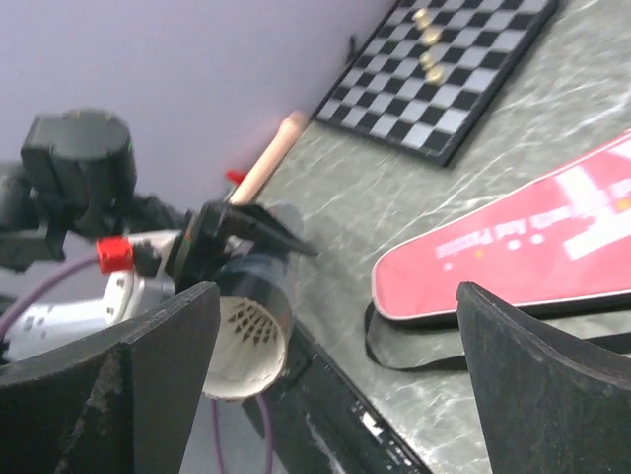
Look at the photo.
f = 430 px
How far would I have to move to get from the spot at pixel (285, 285) to the spot at pixel (59, 192) in a straight line (centimetres)? Digits only. -> 19.0
Which has the larger distance to the camera, the spot at pixel (499, 49) or the spot at pixel (480, 434)? -> spot at pixel (499, 49)
How far from the camera would you say the spot at pixel (133, 126) is (centimetres)? Digits only. -> 69.8
How far into the scene is the spot at pixel (285, 285), counting from the camera (centimetres)? Digits only. -> 32.9
Checking: how far is the spot at pixel (59, 192) from my camera right now (centimetres)? Digits only. -> 34.6
